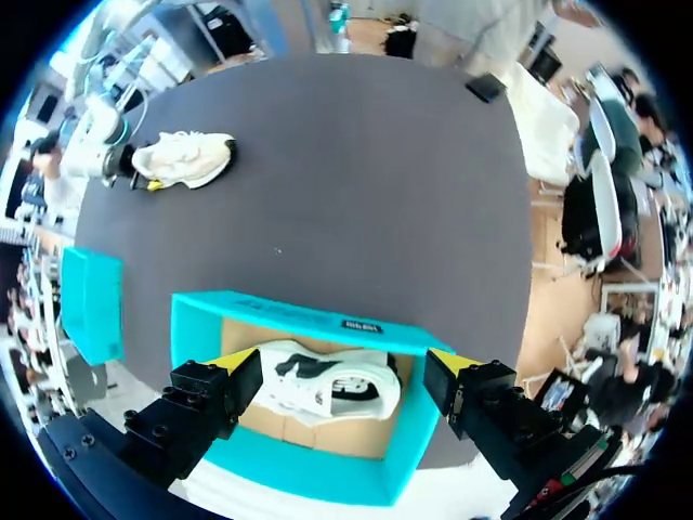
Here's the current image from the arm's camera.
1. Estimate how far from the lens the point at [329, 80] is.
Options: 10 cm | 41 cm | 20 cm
41 cm
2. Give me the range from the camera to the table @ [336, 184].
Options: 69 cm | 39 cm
39 cm
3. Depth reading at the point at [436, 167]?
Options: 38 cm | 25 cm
38 cm
